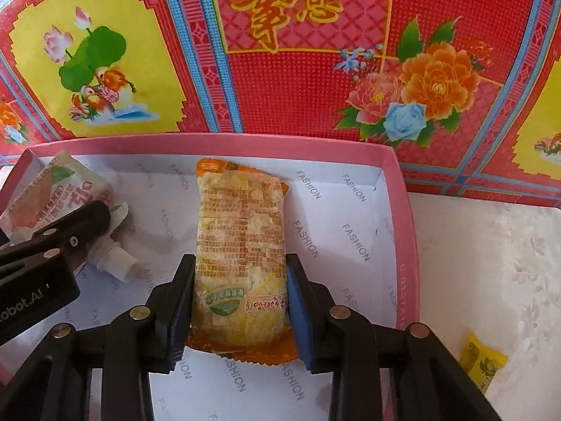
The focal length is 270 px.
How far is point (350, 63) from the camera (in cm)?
9.2
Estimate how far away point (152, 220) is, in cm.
15.1
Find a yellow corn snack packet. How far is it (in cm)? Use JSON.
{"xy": [240, 300], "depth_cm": 9.6}
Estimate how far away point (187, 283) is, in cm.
9.3
